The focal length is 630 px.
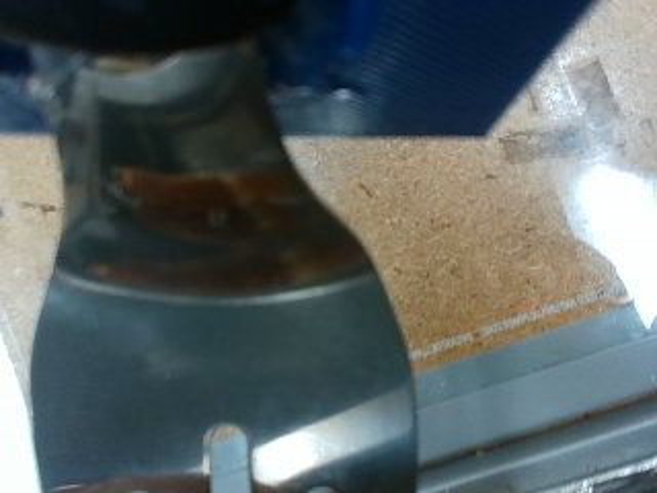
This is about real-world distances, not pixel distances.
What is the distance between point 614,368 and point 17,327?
22.5 cm

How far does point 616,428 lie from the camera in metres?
0.157

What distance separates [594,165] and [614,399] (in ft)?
0.332

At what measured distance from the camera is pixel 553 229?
0.236m

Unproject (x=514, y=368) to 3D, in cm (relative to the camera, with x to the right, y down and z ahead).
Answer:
(4.8, 3.4, 17.2)

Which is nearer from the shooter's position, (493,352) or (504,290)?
(493,352)

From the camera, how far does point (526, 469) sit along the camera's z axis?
15.6 centimetres

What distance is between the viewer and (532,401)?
0.169 m

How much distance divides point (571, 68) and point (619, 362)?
0.120 meters

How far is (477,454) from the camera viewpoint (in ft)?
0.544

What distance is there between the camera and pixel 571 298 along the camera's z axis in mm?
235

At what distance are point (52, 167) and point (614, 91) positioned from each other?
22.3 cm

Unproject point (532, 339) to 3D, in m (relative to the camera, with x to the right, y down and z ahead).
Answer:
(0.054, 0.026, 0.174)

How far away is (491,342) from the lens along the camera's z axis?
17.6cm

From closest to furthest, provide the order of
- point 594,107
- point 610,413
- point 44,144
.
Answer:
point 610,413 → point 594,107 → point 44,144

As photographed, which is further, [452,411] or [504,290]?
[504,290]

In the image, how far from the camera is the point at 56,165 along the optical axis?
260 mm

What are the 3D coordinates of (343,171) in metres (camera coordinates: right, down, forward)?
(0.002, -0.028, 0.246)

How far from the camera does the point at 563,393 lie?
16.8 centimetres

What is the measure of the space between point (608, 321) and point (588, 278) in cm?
6.7

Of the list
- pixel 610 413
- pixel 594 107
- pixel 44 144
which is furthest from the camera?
pixel 44 144

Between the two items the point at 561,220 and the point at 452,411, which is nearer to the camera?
the point at 452,411

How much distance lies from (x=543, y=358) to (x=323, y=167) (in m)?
0.115
